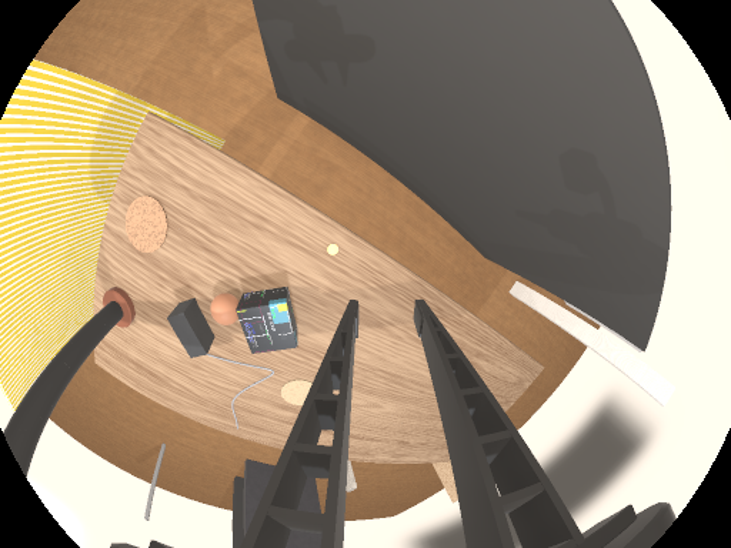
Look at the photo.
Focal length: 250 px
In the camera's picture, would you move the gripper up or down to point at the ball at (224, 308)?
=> Down
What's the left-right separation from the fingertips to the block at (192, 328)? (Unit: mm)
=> 314 mm to the left
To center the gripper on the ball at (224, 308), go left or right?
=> Left
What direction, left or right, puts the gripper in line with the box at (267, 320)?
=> Left
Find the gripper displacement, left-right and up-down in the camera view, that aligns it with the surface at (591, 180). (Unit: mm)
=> 346 mm to the right, 109 mm up
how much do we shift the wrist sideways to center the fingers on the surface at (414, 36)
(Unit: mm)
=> 58 mm to the right
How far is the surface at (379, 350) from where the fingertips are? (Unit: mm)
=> 426 mm
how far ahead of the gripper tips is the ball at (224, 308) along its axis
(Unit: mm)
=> 192 mm
